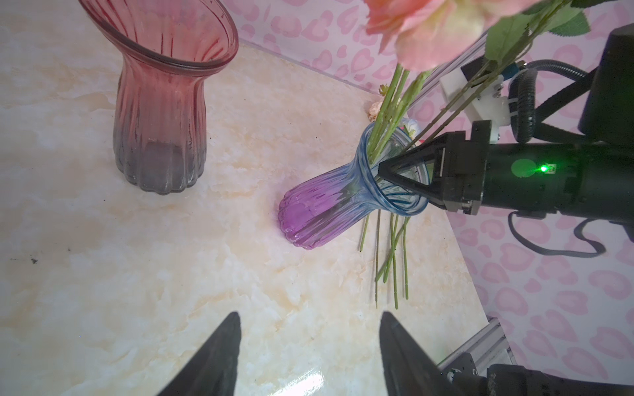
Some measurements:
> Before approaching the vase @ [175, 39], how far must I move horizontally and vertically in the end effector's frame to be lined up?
4.5 inches to the left, 4.6 inches up
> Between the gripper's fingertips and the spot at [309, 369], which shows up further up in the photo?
the gripper's fingertips
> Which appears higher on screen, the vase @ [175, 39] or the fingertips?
the vase @ [175, 39]
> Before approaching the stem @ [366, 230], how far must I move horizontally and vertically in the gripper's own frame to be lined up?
5.3 inches to the right, 7.6 inches down
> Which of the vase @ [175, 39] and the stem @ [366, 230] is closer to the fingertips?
vase
